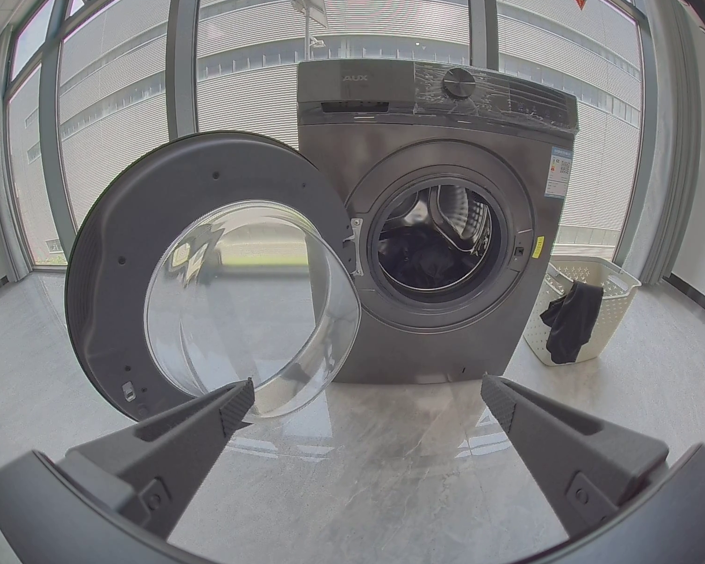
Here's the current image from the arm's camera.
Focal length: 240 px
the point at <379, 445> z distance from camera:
57.2 centimetres
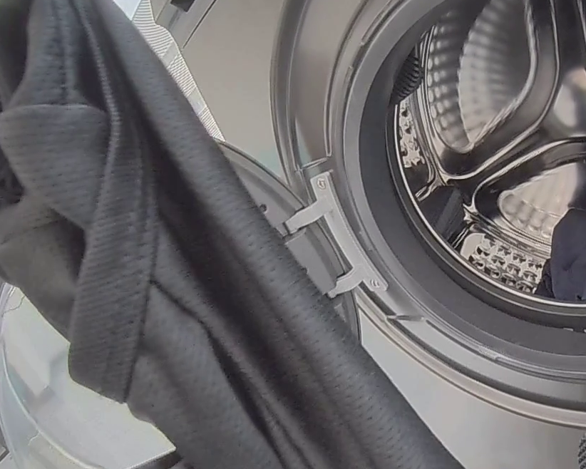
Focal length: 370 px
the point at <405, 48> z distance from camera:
23.3 centimetres
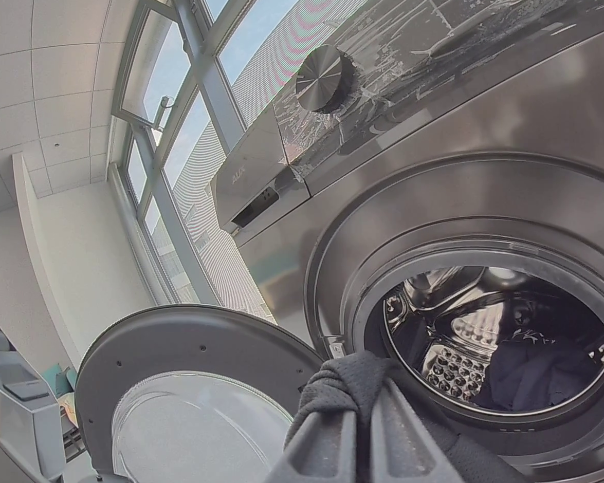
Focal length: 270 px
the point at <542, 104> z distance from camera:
10.9 centimetres
